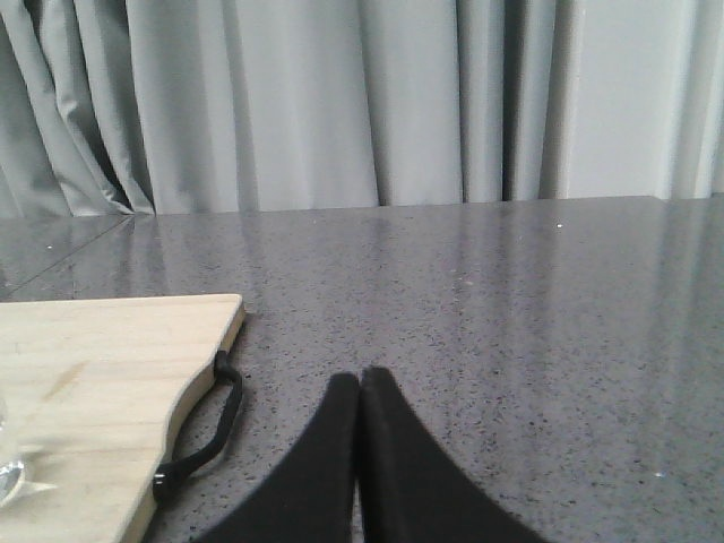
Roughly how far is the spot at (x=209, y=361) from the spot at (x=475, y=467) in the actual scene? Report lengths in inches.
6.2

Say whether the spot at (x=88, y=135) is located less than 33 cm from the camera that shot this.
No

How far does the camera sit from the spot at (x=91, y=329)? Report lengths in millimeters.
362

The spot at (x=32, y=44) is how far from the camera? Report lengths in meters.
0.638

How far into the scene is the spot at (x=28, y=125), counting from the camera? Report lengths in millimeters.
699

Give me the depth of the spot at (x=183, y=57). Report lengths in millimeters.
680

